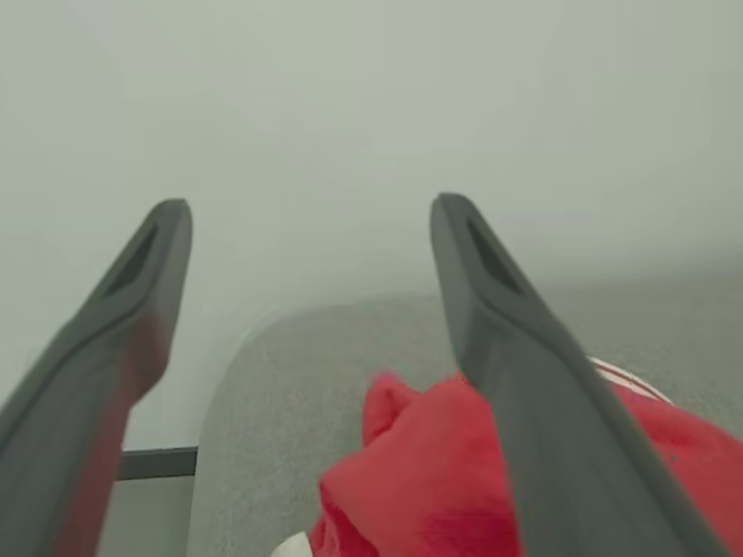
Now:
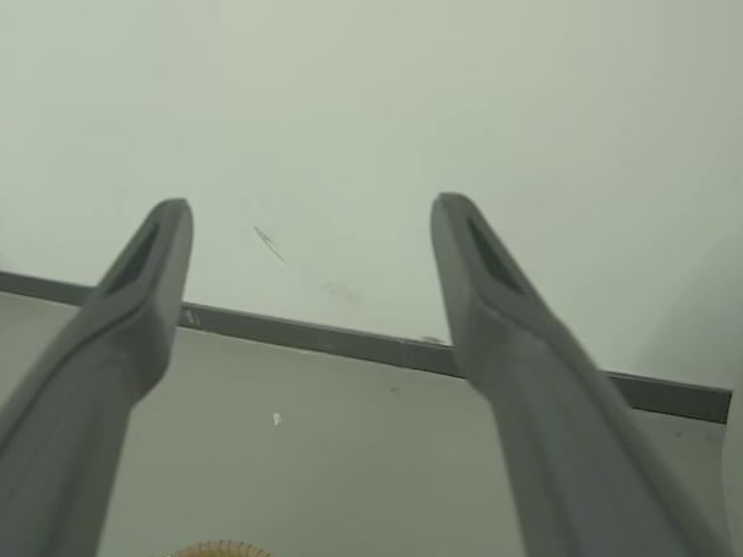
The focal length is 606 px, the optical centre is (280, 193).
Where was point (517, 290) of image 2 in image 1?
on the gripper
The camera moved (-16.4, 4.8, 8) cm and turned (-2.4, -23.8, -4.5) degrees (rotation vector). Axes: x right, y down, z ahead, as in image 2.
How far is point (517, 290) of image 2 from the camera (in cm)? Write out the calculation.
In image 1: it moves with the camera, so can't triangulate
Depth by eye ≈ 9.0 cm
